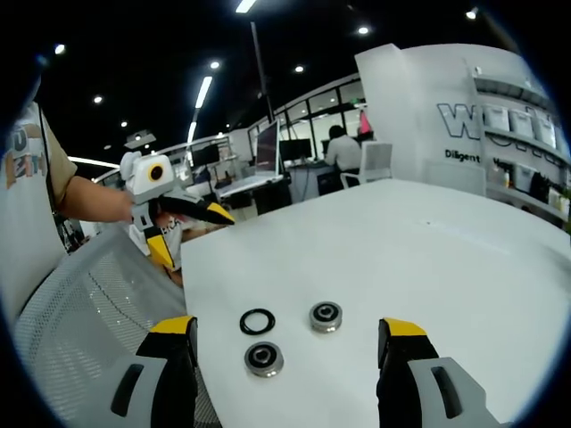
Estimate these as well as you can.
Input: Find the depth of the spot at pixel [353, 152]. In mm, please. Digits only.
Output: 1858
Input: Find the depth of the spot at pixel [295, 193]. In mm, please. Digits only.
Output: 2120
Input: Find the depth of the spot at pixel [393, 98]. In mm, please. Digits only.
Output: 1637
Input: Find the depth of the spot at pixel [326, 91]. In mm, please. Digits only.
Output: 2943
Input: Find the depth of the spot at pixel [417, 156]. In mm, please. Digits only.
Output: 1753
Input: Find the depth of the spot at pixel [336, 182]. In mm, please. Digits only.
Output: 2069
